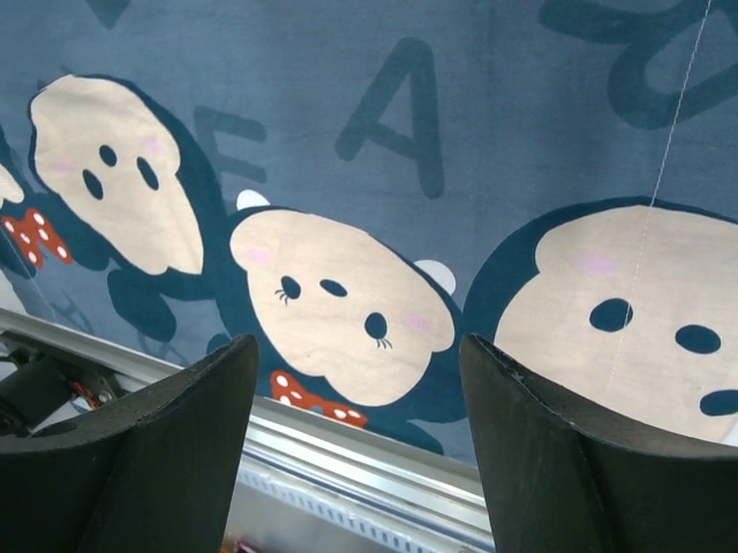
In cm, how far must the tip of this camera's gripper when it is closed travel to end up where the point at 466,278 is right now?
7.9

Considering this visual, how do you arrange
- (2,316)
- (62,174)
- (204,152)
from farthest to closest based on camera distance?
(2,316) > (62,174) > (204,152)

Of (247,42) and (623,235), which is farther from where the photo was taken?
(247,42)

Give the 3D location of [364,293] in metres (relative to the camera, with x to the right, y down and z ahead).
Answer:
(-0.002, 0.007, 0.242)

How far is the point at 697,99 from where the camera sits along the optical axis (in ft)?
0.439

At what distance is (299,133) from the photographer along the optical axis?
203 mm

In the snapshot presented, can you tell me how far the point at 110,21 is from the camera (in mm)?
213

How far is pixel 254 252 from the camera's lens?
262 mm

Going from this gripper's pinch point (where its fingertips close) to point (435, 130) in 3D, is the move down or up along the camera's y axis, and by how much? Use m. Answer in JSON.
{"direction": "up", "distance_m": 0.078}

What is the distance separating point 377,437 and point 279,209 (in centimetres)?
18.0

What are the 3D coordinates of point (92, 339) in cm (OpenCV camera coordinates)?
(-27.7, 5.9, 45.0)

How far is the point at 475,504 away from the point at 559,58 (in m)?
0.287

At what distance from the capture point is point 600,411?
0.280 feet

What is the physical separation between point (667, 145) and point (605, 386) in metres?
0.113

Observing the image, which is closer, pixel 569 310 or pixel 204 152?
pixel 569 310

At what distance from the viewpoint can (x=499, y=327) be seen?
0.707ft

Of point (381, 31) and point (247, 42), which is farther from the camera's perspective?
point (247, 42)

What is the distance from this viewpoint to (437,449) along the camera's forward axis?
0.959 feet

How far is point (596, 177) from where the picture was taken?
0.519ft

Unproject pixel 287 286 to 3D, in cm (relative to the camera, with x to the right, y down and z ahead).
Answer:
(-4.8, 0.3, 26.8)

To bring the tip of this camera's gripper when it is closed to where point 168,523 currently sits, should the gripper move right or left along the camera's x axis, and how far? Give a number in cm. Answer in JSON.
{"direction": "left", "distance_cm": 3.3}

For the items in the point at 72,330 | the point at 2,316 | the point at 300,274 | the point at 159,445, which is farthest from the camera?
the point at 2,316

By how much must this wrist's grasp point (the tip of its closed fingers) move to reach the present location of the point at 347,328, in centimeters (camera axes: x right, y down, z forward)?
(-0.9, 0.8, 11.5)

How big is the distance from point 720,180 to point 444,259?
10.4cm

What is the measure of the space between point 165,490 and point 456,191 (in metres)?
0.148

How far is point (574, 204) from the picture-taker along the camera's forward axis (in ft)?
0.547

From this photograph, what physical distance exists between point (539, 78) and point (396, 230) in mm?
87
